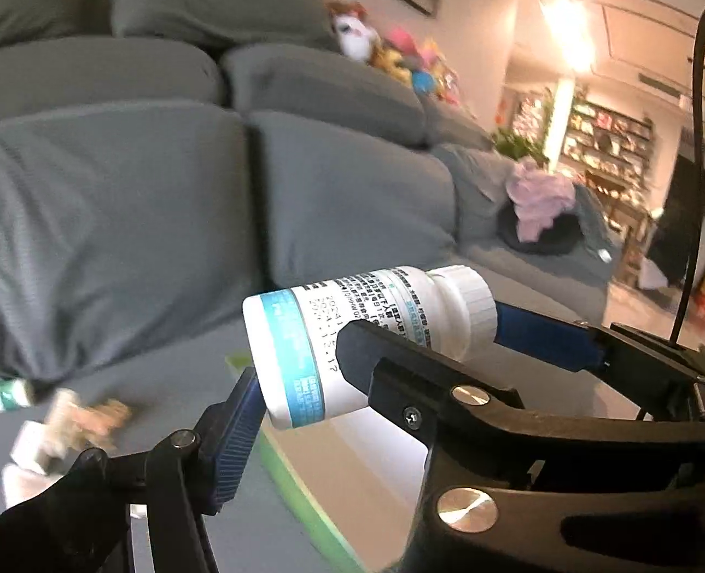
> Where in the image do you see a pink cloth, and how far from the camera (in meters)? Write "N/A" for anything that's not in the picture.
(540, 201), 1.11 meters
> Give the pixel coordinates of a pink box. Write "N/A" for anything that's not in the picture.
N/A
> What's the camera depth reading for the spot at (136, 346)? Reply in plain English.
Roughly 0.37 meters.
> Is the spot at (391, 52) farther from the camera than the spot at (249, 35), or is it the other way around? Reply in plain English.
Looks like the spot at (391, 52).
